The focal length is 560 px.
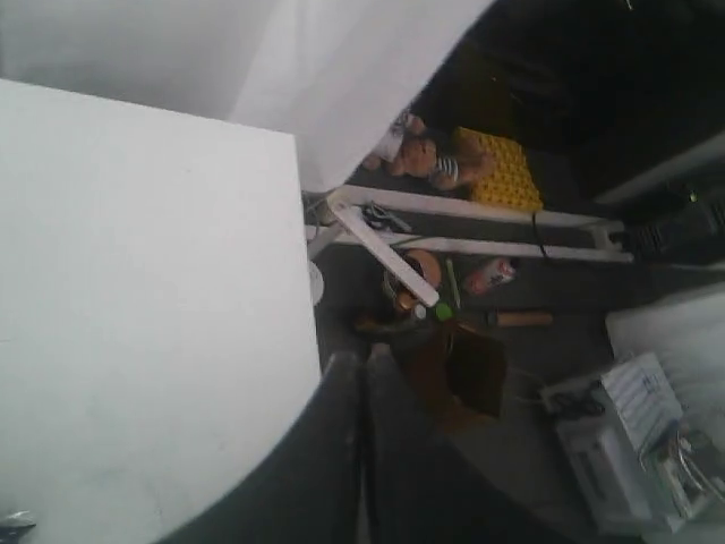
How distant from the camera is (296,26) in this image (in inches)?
22.90

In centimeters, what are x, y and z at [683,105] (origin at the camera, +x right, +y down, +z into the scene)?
(108.1, -47.5, 188.8)

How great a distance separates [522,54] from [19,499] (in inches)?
87.74

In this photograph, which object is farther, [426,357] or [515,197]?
[515,197]

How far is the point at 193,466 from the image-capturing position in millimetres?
462

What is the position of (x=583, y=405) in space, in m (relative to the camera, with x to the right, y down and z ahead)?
(0.657, 0.464, 1.658)

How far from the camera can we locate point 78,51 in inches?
22.62

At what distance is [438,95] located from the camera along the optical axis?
6.033 feet

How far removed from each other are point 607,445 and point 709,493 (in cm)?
28.4

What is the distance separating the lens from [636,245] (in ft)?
6.685

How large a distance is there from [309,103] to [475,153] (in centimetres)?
111.8

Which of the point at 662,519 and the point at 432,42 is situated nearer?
the point at 432,42

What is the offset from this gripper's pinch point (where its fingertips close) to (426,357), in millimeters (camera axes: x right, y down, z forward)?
(168, 248, 1301)

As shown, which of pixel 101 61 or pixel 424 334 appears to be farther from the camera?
pixel 424 334

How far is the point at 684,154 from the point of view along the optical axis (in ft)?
6.059

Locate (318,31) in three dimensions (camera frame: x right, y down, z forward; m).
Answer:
(-0.044, -0.227, 0.587)

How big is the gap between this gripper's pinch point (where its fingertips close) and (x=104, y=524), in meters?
0.391

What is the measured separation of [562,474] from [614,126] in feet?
4.127

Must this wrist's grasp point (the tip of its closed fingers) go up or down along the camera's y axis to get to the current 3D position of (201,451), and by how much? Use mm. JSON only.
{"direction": "down", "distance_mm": 138}

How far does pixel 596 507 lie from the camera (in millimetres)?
1627

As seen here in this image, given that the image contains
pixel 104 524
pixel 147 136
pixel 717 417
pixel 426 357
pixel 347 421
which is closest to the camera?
pixel 347 421

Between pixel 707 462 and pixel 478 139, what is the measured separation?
1150 mm

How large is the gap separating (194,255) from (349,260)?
962 mm

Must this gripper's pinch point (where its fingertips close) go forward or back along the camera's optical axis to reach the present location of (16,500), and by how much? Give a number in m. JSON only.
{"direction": "forward", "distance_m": 0.276}

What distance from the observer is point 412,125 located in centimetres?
163.9

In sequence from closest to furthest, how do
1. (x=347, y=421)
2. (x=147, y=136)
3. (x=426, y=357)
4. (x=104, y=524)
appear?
(x=347, y=421), (x=104, y=524), (x=147, y=136), (x=426, y=357)

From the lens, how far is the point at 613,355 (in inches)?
77.95
